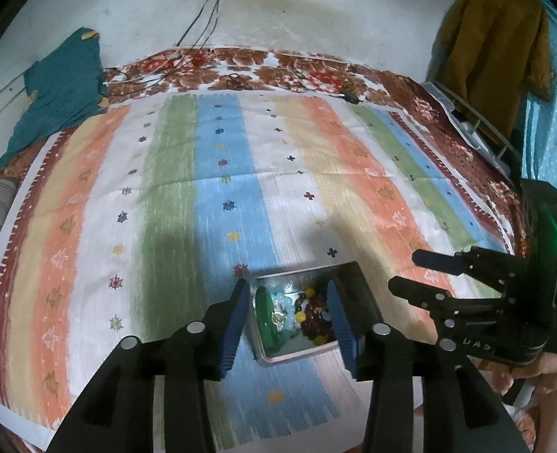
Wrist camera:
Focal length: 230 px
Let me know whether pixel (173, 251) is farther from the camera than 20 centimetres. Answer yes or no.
yes
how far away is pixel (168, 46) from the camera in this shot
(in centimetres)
That's 65.8 centimetres.
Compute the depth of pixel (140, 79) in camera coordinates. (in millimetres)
I'd estimate 609 millimetres.
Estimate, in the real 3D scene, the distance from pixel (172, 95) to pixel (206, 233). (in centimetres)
~53.6 centimetres
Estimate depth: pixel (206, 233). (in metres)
It's 0.337 metres away.
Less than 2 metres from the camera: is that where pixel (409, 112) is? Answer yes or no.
yes
